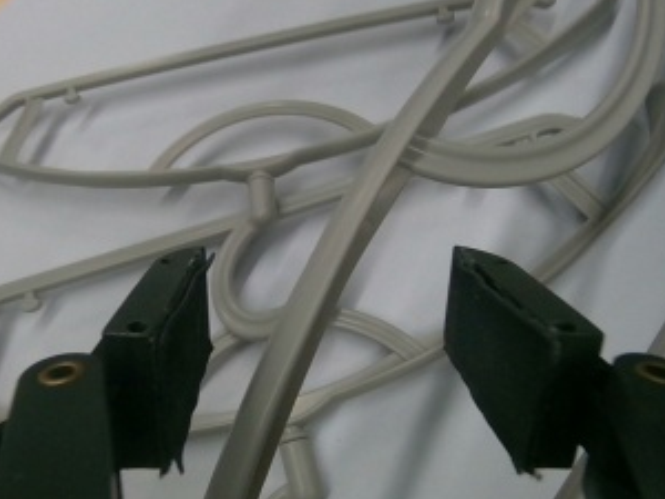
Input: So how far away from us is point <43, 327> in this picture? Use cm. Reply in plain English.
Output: It's roughly 23.2 centimetres from the lens.
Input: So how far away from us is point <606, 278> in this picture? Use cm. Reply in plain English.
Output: It's roughly 21.9 centimetres from the lens.
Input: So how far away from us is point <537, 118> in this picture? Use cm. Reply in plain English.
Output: It's roughly 24.1 centimetres from the lens.
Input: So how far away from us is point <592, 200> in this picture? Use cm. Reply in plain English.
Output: It's roughly 22.7 centimetres from the lens.
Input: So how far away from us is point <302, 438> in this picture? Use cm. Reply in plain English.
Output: It's roughly 19.1 centimetres from the lens.
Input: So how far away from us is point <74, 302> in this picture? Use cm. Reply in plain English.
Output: It's roughly 23.7 centimetres from the lens.
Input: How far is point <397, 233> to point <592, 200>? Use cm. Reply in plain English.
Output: Straight line: 8.6 centimetres.
